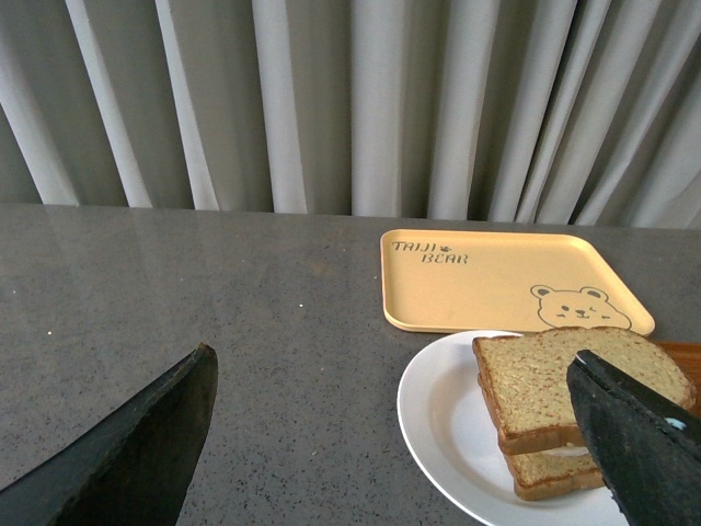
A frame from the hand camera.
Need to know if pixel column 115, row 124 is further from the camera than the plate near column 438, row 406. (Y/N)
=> Y.
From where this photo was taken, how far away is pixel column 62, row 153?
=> Pixel column 62, row 153 sits about 707 mm away.
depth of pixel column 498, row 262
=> Close to 607 mm.
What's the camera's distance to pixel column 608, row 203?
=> Estimated at 698 mm.
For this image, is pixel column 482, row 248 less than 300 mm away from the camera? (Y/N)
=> N.
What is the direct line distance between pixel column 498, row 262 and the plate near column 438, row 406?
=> That's roughly 289 mm.
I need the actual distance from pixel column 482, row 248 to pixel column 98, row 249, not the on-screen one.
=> It comes to 565 mm.
